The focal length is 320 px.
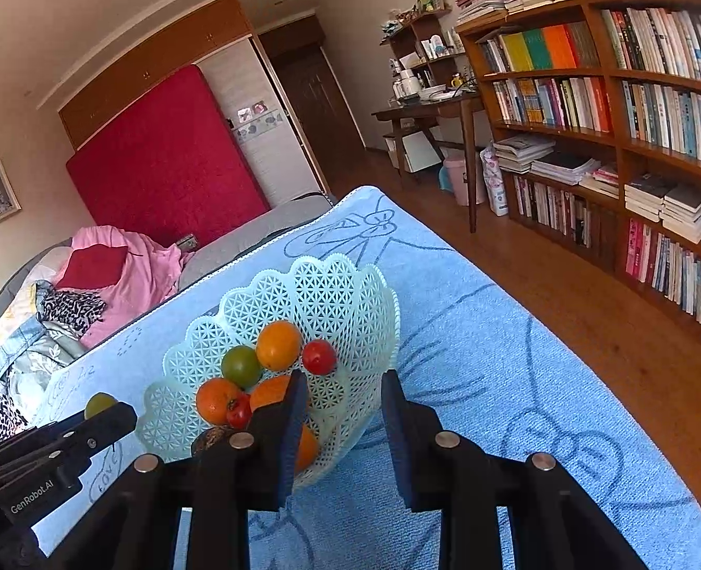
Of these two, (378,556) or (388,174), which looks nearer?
(378,556)

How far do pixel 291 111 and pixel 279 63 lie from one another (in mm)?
2296

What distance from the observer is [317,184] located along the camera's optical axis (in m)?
3.359

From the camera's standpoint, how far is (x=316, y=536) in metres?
0.135

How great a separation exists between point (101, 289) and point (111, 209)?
1956 millimetres

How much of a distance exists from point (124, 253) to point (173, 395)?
1906 millimetres

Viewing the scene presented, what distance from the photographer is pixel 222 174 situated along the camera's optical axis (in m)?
2.737

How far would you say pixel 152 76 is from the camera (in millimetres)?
2371

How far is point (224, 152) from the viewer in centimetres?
265.8

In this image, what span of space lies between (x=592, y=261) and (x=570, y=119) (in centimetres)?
63.3

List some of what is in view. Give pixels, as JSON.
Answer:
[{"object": "bookshelf", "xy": [606, 78]}]

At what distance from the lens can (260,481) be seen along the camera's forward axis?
6.5 centimetres

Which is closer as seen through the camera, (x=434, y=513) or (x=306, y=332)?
(x=434, y=513)

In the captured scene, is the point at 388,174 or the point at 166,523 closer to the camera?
the point at 166,523

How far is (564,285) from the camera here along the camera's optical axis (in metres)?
1.139

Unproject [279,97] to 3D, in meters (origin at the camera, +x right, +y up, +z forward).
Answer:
(-0.721, 1.970, 2.902)

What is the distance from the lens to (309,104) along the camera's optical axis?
15.516 ft

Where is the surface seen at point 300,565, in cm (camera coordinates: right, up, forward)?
(-2.6, -15.0, 12.2)
